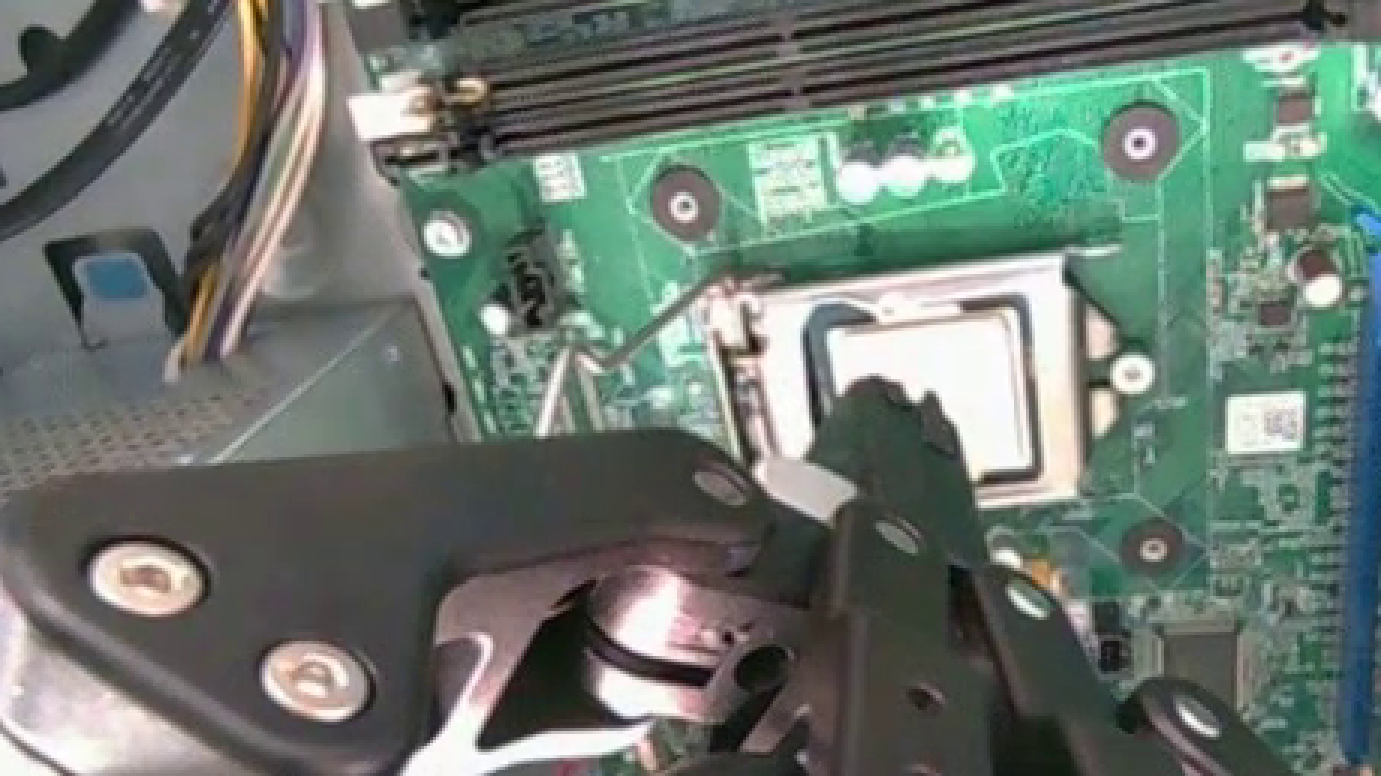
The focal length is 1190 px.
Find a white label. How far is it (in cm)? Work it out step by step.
Pixel: (1262, 422)
Opposite edges: (1226, 424), (1304, 424)
Size in pixels = 1304 - 1226 = 78 px
Real size ≈ 1.3 cm
Depth = focal length × real size / size in pixels = 1190 × 1.3 / 78 = 19.8 cm
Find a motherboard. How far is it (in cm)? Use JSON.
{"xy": [1102, 133], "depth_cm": 18.8}
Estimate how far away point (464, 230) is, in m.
0.21
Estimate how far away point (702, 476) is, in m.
0.11
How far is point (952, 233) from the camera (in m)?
0.20
